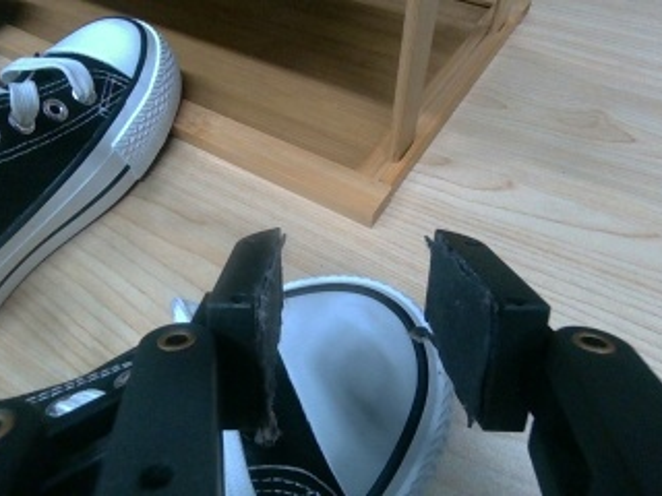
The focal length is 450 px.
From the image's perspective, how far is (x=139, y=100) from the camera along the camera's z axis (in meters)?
0.212

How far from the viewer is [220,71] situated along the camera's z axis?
0.278 meters

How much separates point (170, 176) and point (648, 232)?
232 millimetres

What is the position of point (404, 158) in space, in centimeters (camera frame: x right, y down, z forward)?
(3.6, -4.5, 22.5)

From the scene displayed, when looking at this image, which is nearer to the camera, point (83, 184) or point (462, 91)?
point (83, 184)

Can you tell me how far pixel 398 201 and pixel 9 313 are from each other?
182 millimetres

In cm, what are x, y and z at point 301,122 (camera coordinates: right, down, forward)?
(-1.7, -6.9, 24.7)

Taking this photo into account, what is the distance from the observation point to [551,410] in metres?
0.067

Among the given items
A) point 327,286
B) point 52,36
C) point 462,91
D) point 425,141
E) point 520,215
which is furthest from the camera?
point 52,36

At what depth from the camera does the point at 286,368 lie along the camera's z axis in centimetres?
12.3

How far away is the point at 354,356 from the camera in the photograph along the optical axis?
0.126m

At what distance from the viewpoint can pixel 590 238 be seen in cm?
20.7

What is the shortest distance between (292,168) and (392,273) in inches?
2.84

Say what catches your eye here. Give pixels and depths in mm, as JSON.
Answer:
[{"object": "sneaker", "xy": [340, 381], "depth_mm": 122}]

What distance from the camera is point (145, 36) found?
225 mm

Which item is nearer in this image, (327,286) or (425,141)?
(327,286)

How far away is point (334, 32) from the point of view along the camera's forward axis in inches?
11.92

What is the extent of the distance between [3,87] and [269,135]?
120 millimetres
